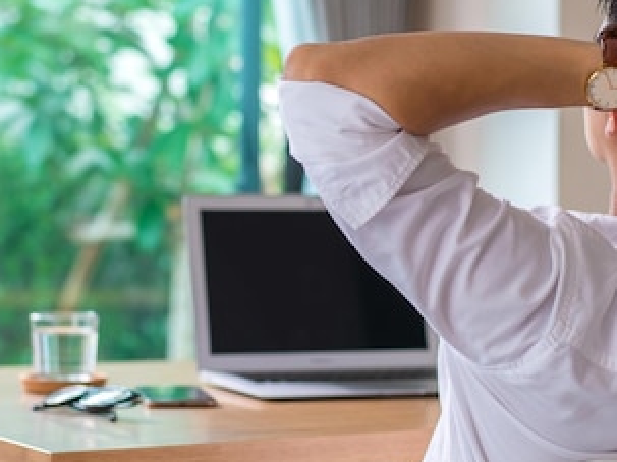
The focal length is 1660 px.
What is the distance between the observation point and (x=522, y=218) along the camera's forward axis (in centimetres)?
115

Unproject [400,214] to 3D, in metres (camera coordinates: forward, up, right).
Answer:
(1.13, 0.01, 0.06)

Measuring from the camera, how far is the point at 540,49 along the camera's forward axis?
49.3 inches

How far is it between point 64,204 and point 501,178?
1065mm

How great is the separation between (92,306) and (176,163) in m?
0.38

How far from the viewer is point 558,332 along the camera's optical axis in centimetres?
114

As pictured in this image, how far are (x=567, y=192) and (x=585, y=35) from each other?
1.00ft

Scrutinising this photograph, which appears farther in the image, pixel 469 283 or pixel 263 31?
pixel 263 31

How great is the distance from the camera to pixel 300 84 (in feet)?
3.96

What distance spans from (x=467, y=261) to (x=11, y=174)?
2.75 metres

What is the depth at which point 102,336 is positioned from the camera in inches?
148

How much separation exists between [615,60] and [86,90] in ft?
8.89

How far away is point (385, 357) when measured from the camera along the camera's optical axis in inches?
94.3

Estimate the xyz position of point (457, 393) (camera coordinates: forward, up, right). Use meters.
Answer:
(1.24, -0.12, 0.11)

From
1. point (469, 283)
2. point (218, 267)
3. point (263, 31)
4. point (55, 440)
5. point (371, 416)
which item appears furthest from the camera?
point (263, 31)

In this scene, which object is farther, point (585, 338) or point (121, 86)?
point (121, 86)

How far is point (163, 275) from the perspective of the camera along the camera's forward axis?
383cm

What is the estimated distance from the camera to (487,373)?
3.83ft

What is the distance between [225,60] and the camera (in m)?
3.77

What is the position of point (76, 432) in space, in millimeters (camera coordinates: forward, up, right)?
(1667, -203, -233)

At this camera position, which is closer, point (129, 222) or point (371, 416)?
point (371, 416)

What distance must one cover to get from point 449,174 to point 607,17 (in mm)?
229

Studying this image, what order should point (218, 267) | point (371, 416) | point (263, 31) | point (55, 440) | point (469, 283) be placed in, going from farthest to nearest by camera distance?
point (263, 31) → point (218, 267) → point (371, 416) → point (55, 440) → point (469, 283)
